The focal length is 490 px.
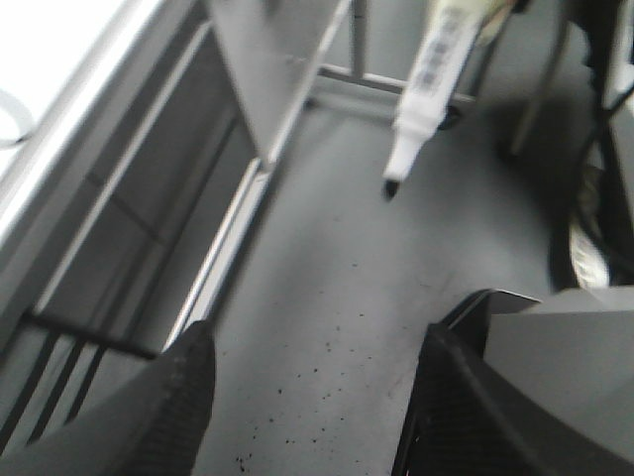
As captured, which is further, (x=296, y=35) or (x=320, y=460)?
(x=320, y=460)

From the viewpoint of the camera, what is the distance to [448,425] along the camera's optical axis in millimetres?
94

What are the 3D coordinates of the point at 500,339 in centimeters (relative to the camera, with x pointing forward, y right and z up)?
(78.4, 29.2, -19.4)

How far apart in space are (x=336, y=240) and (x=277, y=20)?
564 millimetres

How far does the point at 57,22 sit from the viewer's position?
0.973ft

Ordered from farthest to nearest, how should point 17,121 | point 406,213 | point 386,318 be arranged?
point 406,213 → point 386,318 → point 17,121

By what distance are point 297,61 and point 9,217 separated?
548 mm

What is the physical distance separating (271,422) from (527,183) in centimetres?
74.9

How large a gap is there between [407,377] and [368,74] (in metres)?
0.704

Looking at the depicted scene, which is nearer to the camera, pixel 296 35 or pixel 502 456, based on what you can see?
pixel 502 456

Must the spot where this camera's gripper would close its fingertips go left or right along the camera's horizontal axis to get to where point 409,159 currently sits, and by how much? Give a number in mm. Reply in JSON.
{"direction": "right", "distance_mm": 29}

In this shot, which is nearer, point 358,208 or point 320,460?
point 320,460

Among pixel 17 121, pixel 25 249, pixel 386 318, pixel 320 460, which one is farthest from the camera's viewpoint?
pixel 386 318

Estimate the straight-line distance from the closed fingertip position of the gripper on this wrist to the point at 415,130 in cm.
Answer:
7.4

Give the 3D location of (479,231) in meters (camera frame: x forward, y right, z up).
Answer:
(1.072, 0.355, -0.029)

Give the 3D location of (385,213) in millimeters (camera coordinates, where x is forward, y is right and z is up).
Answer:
(1113, 156, 10)

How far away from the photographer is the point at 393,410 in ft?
3.132

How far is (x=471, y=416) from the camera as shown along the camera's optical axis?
84 millimetres

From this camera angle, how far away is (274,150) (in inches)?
29.29

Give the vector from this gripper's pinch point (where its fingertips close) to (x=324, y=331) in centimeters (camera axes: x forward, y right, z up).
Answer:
(90.7, 1.5, -20.5)

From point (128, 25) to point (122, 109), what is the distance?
2.91 inches

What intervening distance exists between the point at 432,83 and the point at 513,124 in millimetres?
1126

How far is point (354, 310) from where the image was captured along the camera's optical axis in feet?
3.396

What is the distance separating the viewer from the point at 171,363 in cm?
8.9

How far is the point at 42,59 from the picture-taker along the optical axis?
0.291 m

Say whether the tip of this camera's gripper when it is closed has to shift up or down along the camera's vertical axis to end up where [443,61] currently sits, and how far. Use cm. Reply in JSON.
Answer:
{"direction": "up", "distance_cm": 7.8}

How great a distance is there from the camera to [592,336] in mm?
575
